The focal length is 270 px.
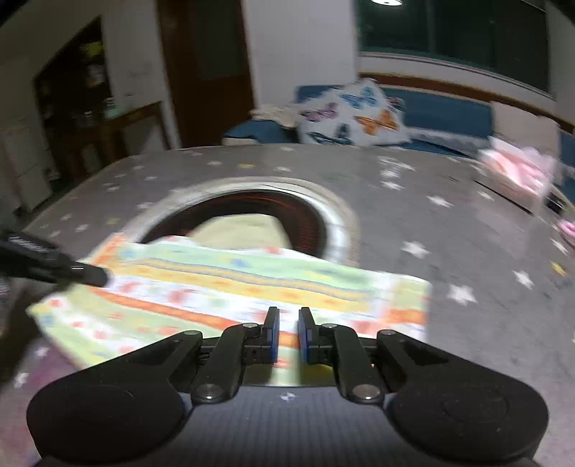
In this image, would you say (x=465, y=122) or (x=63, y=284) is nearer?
(x=63, y=284)

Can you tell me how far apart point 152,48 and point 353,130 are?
2030 millimetres

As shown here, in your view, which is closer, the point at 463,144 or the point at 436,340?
the point at 436,340

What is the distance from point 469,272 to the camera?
20.3cm

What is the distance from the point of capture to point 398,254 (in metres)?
0.23

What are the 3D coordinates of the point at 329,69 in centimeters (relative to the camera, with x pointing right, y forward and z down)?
(29.9, 156.3, -125.8)

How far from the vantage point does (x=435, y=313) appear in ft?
0.58

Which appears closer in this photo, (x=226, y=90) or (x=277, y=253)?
(x=277, y=253)

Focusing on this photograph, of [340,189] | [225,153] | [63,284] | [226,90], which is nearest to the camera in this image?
[63,284]

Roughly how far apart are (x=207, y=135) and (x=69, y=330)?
2.45 metres

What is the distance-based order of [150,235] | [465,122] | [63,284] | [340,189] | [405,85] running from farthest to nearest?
[405,85] > [465,122] > [340,189] > [150,235] > [63,284]

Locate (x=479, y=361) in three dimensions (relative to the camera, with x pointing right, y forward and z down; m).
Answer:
(0.133, 0.137, 0.078)

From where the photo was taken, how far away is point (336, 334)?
0.09 meters

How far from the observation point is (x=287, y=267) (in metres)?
0.21

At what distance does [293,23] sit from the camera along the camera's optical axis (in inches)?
54.69

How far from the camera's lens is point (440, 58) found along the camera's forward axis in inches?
64.64

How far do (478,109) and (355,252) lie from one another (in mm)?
1792

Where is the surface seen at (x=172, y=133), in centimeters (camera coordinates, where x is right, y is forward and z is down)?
(-110.2, 221.9, -110.2)

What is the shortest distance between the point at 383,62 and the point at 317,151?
1.99 metres

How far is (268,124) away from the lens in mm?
1320

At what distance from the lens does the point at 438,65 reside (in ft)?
5.16

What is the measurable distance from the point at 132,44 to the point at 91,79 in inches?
38.93

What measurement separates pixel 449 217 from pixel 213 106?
234.5 centimetres
